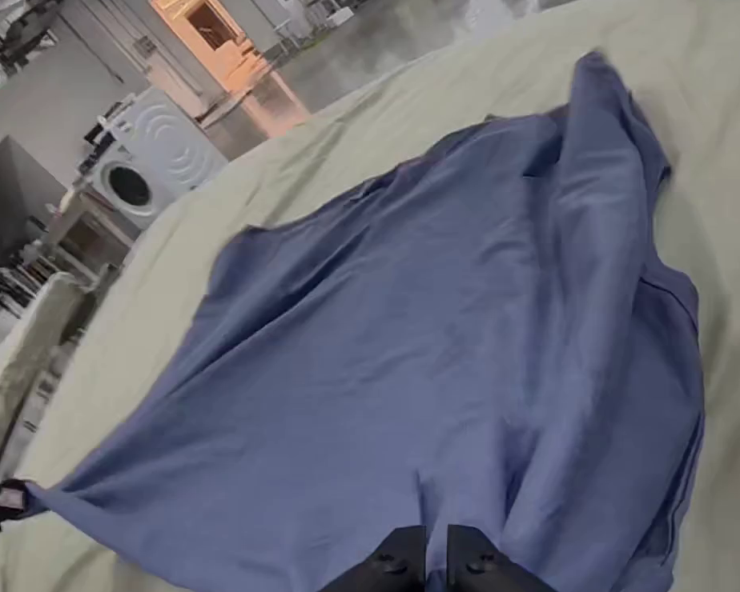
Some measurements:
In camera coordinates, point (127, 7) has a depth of 609.2 centimeters.
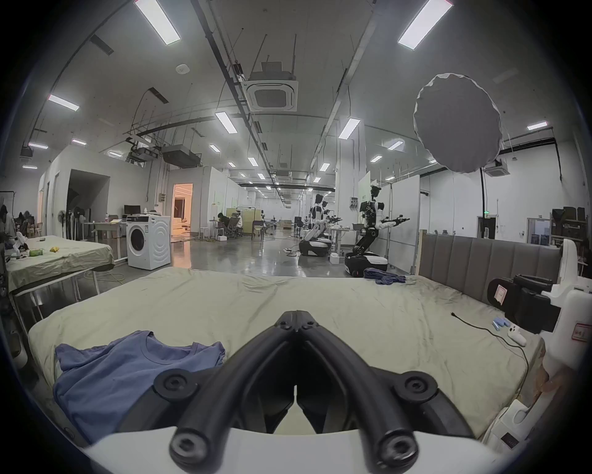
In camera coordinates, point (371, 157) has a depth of 732.1 centimeters.
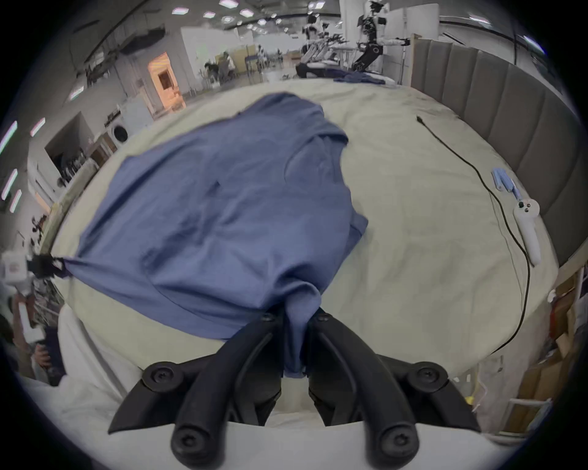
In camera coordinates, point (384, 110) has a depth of 33.2 centimeters.
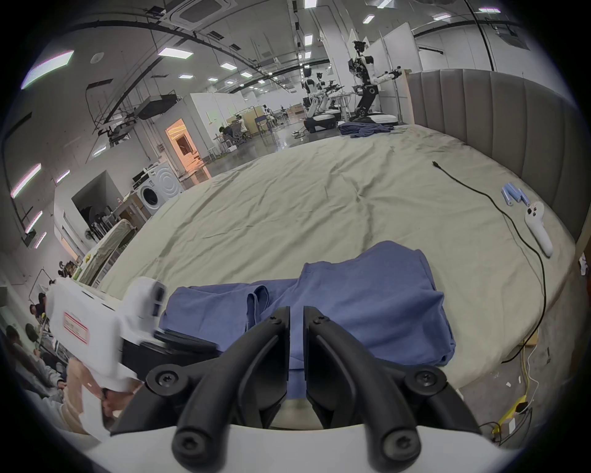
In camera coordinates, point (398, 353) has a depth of 13.6 centimeters.
